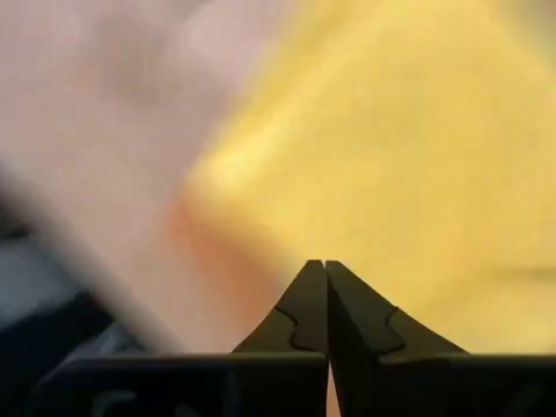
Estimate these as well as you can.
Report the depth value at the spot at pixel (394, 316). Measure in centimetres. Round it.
Approx. 7 centimetres.
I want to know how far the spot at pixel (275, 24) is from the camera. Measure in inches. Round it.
Approx. 10 inches.
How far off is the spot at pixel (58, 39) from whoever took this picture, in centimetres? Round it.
Approx. 35 centimetres.
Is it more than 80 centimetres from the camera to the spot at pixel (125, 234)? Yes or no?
No.
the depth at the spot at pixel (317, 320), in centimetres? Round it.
Approx. 7 centimetres.
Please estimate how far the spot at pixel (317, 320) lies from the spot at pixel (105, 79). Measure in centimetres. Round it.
Approx. 33 centimetres.
